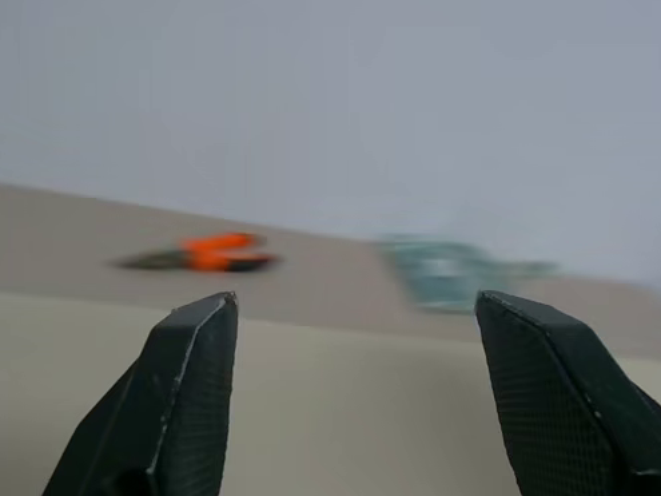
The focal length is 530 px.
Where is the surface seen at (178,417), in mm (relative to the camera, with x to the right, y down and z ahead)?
(-19, 21, 63)

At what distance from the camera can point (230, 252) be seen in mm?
514

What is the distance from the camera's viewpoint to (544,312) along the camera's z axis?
0.086m

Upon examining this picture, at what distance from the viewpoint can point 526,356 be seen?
81 millimetres

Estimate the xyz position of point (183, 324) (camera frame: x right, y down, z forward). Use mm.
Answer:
(-21, 11, 76)

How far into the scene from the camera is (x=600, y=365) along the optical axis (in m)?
0.070

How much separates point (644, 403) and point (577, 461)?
0.011 m

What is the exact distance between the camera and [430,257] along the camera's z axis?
632mm

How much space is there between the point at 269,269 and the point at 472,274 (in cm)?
25.4

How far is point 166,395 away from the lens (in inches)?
2.48

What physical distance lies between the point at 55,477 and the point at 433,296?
1.790 feet

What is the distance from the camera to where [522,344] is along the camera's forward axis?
3.28 inches

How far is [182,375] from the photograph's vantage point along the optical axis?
0.066 m

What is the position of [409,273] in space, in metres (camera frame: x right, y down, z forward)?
(0.088, 0.029, 0.599)

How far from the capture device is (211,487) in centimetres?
7.4
